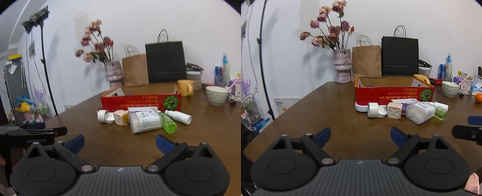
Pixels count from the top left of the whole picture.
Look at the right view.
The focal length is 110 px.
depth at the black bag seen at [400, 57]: 68 centimeters
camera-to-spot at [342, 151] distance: 22 centimeters
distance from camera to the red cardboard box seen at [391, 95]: 41 centimeters
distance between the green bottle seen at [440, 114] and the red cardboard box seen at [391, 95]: 19 centimeters
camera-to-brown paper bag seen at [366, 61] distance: 76 centimeters
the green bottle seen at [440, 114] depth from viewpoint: 29 centimeters
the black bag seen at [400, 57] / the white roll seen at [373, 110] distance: 53 centimeters
